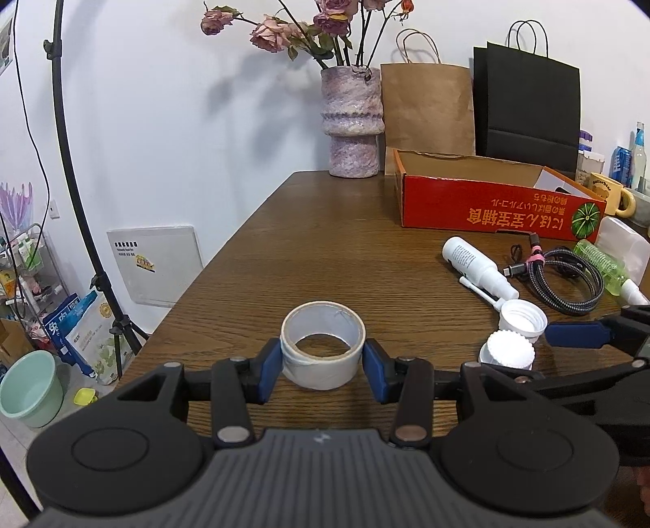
**Question:** Say which is nearer to the lens: the black paper bag at [527, 96] or the cardboard box at [461, 193].
**Answer:** cardboard box

**Question:** Please identify which of the tape roll at [335, 319] and the brown paper bag at [427, 100] is nearest the camera.
**Answer:** tape roll

